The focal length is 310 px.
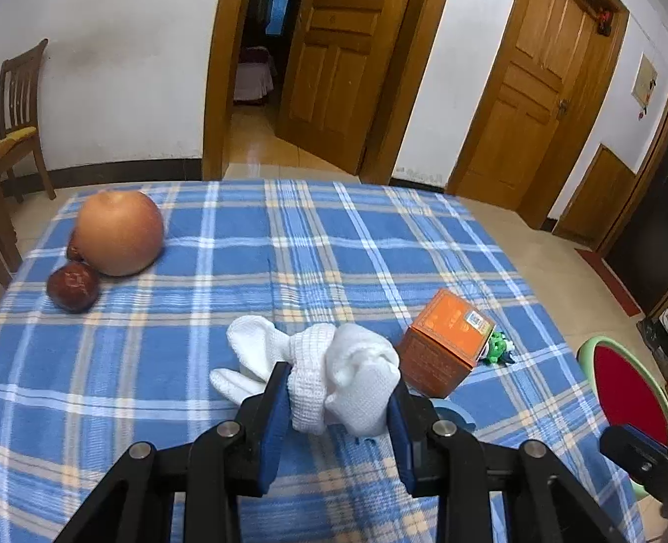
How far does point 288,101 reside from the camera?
1.931 metres

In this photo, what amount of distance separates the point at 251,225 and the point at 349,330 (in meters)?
0.200

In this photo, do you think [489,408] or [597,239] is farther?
[597,239]

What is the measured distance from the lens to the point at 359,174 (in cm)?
179.3

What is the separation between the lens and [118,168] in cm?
127.0

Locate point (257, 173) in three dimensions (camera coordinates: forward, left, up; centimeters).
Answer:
(164.6, 43.4, 56.3)

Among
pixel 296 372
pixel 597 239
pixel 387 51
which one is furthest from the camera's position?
pixel 597 239

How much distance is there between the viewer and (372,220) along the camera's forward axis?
0.329m

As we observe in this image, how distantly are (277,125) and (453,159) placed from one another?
130.5 centimetres

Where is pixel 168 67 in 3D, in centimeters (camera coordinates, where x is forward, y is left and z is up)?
(101.1, 74.7, 93.7)

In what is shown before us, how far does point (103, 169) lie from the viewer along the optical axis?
1244mm

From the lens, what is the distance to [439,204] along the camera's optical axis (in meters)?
0.400

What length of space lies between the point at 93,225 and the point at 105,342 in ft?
0.273

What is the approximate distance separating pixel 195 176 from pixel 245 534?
1.614 m

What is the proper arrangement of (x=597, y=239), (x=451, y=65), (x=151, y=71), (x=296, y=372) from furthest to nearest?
(x=597, y=239) > (x=451, y=65) > (x=151, y=71) > (x=296, y=372)

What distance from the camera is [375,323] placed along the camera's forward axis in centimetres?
22.3

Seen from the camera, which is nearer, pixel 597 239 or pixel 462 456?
pixel 462 456

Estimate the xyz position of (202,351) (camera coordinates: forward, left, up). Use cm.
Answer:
(17.7, 8.4, -4.9)

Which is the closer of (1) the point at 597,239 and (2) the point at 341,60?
(2) the point at 341,60

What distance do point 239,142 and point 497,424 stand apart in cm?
222.2

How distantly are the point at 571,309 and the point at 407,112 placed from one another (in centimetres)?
136.8

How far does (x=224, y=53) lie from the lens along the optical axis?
1.030m

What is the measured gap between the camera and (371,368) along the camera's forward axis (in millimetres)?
98
